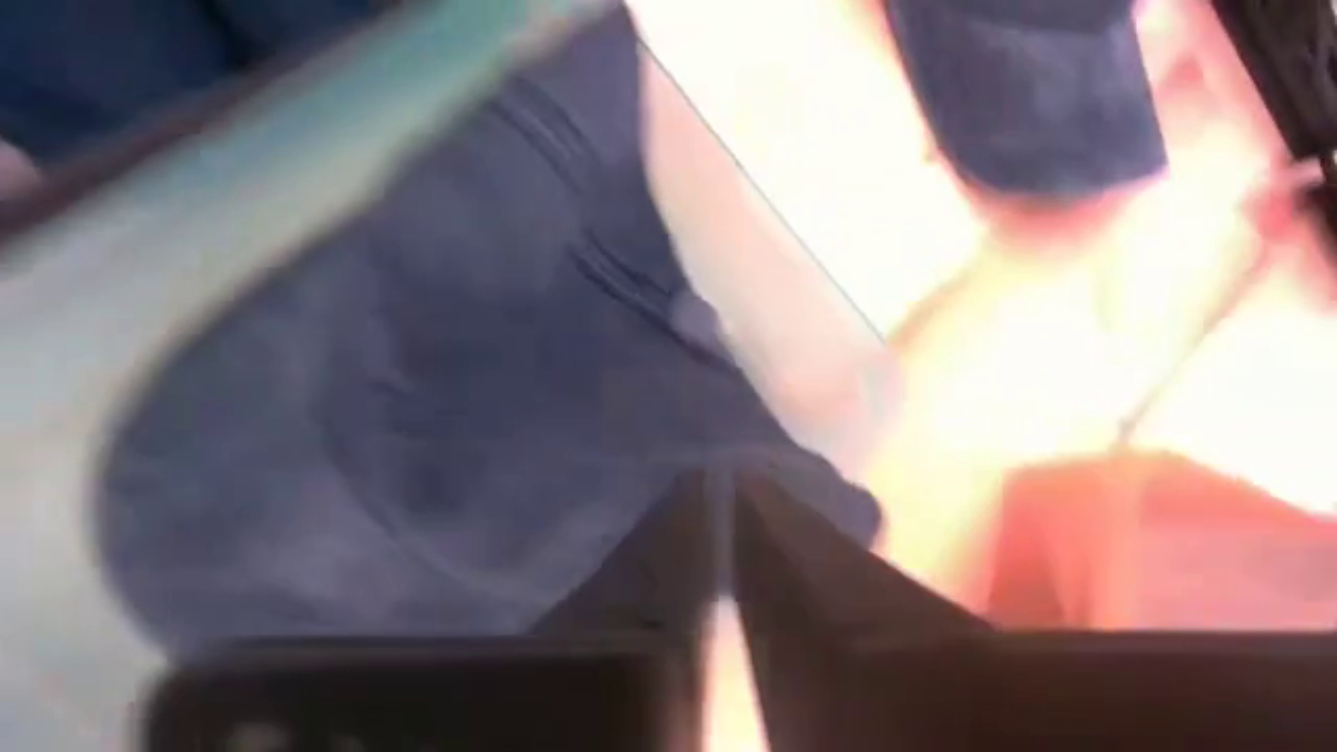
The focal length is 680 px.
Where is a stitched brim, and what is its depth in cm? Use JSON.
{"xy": [1033, 95], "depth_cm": 32.1}
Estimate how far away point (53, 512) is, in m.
0.191
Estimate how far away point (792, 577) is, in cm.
7.1
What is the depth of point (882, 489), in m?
0.297
